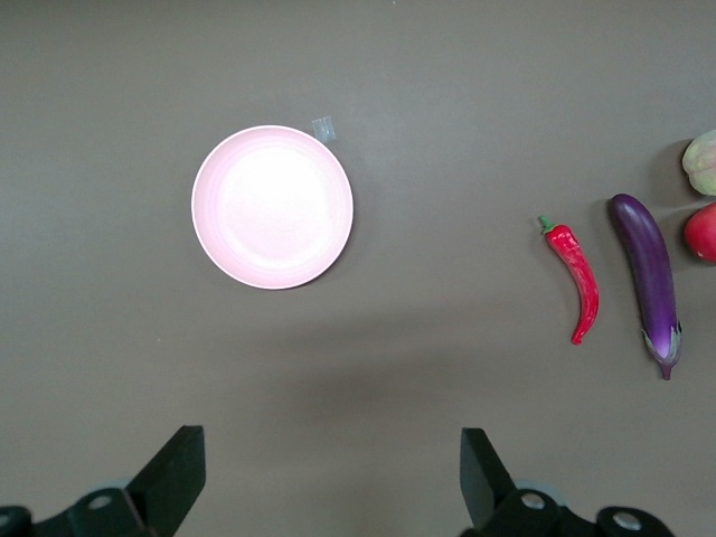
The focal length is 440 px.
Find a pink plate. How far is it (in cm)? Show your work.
Location: (272, 200)
Edges: (272, 125), (272, 288)
Size in the image = 288 - 125 = 163 px
True size ≈ 19.8 cm
Distance = focal length * true size / size in the image = 440 * 19.8 / 163 = 53.4 cm
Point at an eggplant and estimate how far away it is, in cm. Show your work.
Location: (638, 229)
Edges: (628, 195), (675, 364)
Size in the image = sqrt((675 - 628)^2 + (364 - 195)^2) = 175 px
True size ≈ 22.4 cm
Distance = focal length * true size / size in the image = 440 * 22.4 / 175 = 56.3 cm
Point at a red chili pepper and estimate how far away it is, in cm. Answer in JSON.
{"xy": [563, 241], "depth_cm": 53.3}
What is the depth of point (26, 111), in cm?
54.4
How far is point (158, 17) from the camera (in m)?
0.53
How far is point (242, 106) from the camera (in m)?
0.54
